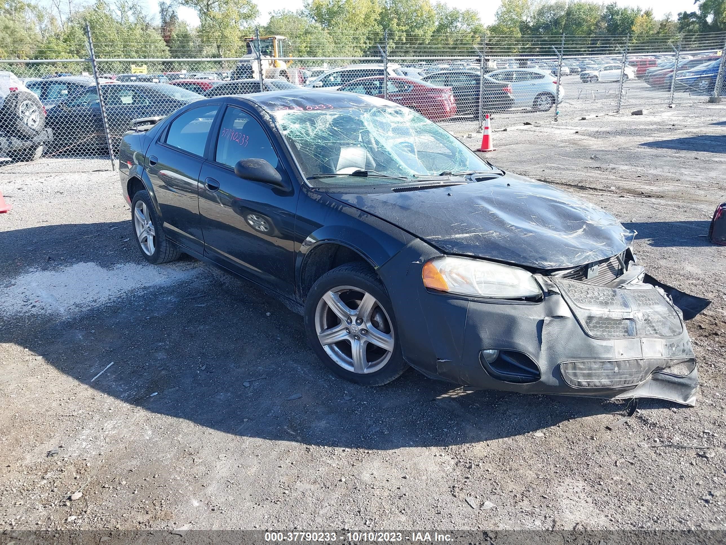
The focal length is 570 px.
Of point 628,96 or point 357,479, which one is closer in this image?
point 357,479

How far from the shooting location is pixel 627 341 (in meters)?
2.79

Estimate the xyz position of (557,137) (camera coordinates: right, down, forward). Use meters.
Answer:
(4.87, -3.37, 14.30)

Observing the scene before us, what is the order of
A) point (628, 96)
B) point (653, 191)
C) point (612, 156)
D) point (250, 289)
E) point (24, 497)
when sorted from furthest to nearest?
point (628, 96) → point (612, 156) → point (653, 191) → point (250, 289) → point (24, 497)

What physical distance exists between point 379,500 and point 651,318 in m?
1.65

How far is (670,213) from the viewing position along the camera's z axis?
7020 mm

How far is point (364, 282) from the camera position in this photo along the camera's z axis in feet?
10.2

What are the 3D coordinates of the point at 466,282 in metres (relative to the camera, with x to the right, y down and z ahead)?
(0.51, 0.05, 2.81)

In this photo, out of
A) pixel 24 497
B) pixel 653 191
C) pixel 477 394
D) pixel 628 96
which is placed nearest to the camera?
pixel 24 497

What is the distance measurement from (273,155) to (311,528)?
7.99 ft

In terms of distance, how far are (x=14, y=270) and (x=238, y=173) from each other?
3.23m

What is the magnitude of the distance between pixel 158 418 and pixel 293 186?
1596 mm

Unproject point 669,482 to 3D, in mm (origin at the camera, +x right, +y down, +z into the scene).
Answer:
(1371, 939, 2559)

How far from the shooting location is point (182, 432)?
3.00 meters

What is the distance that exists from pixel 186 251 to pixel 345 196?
201 cm

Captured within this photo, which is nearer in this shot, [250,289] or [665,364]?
[665,364]

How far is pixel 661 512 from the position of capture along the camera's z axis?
2.38m

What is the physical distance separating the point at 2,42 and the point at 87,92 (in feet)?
129

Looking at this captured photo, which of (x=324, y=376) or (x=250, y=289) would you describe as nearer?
(x=324, y=376)

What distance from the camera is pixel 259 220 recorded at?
3850mm

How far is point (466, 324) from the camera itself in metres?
2.76

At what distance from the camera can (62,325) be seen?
4.34m

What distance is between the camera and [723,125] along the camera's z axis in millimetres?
15672
